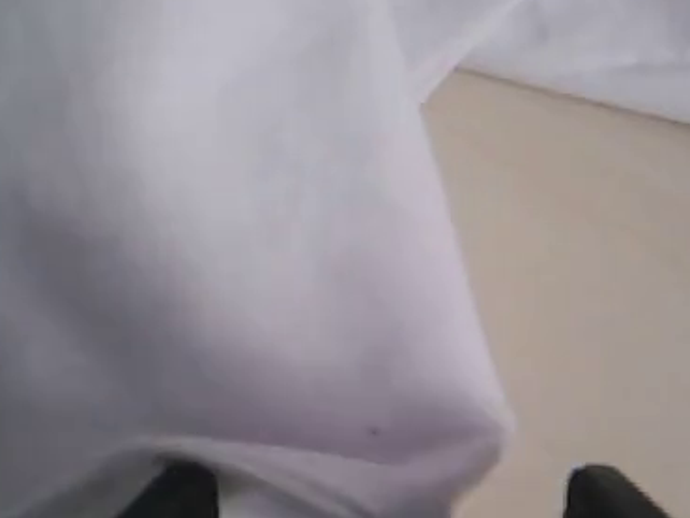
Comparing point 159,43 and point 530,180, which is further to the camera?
point 530,180

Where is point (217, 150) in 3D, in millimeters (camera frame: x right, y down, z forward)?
(-20, -17, 145)

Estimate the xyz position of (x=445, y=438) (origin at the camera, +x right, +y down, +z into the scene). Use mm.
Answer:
(17, 30, 155)

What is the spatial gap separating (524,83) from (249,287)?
6.8 cm

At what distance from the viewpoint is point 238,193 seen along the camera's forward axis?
0.480 ft

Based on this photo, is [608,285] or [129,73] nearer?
[129,73]

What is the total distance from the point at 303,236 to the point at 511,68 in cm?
5.6

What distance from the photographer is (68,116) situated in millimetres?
140

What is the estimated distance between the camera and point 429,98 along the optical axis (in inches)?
6.79

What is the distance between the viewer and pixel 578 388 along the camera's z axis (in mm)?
165

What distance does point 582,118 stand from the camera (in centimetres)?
17.4

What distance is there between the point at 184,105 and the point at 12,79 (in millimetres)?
25

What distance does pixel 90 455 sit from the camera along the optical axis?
5.87 inches

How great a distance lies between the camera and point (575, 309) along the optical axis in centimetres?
16.8

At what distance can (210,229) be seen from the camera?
145 mm

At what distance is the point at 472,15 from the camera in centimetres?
17.4

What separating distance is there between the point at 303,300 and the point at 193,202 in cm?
2.3

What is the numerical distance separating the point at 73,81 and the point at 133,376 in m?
0.05

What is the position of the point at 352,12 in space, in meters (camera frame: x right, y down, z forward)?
(0.001, -0.040, 0.152)

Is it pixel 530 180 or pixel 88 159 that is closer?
pixel 88 159

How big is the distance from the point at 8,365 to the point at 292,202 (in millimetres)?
51
